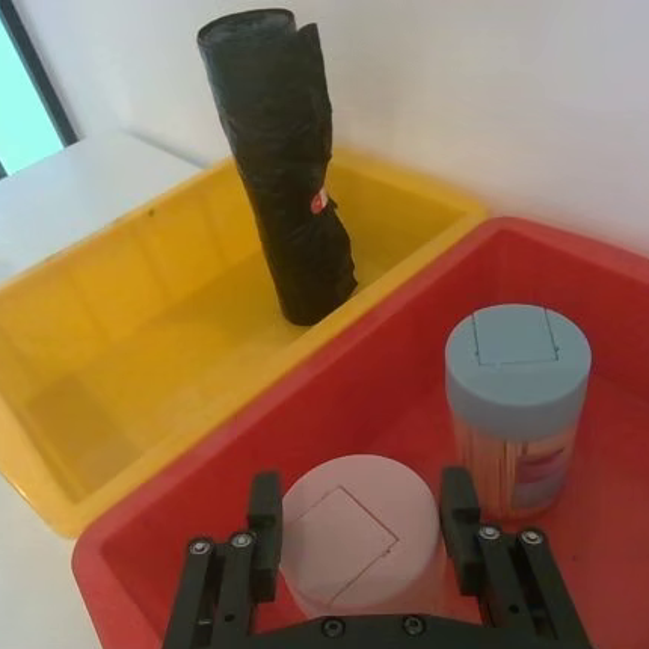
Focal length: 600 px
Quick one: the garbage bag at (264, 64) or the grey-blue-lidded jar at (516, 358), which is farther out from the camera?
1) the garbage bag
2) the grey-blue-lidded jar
1
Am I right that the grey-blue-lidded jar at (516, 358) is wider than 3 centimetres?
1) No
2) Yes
2
